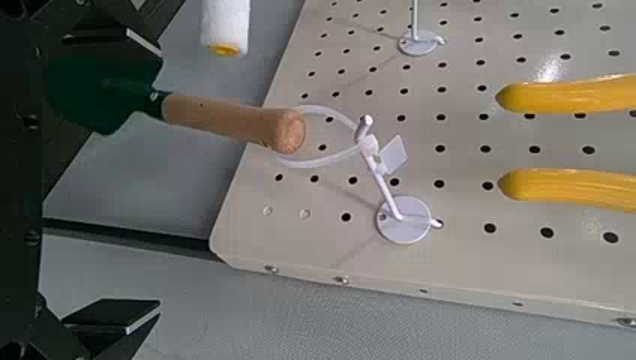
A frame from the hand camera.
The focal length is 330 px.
The 3D distance between the spot at 416,222 and the spot at 281,122 comes to eleven centimetres.
Between the spot at 548,297 and the spot at 239,89, the one that comes first in depth is the spot at 548,297.
The distance from the camera to the spot at 416,222 is twenty centimetres.
From where the picture was taken, the spot at 233,17 is about twenty-seven centimetres away.
From where the picture was taken, the spot at 488,129 is about twenty-two centimetres away.
In this image, the depth of the spot at 281,122 is roughly fourteen centimetres.
